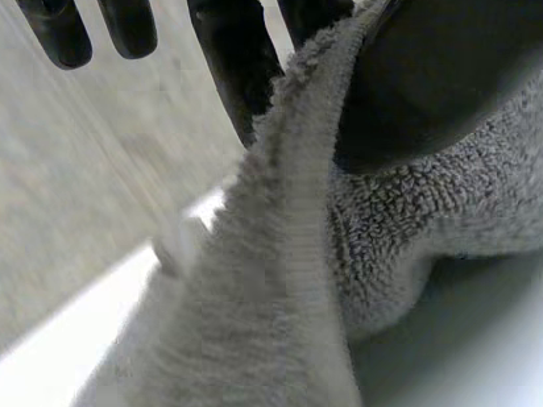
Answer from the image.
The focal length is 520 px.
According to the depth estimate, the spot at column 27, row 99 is 59.8 cm from the camera.
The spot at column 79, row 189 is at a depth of 62.5 cm.
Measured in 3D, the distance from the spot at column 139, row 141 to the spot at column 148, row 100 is 5.5 cm.
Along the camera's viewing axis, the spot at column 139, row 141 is 66.5 cm out.
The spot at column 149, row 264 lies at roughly 58.9 cm from the camera.
